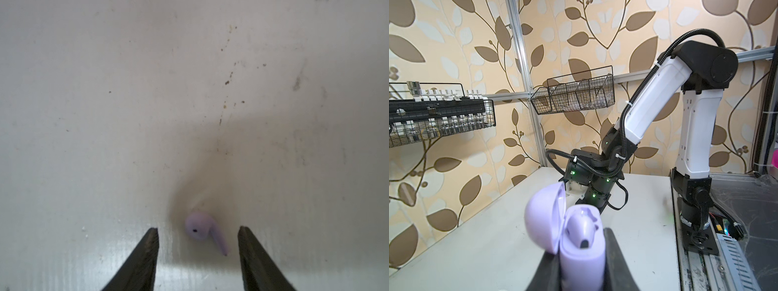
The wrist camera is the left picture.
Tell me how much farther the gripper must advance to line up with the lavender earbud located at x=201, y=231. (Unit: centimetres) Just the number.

1.3

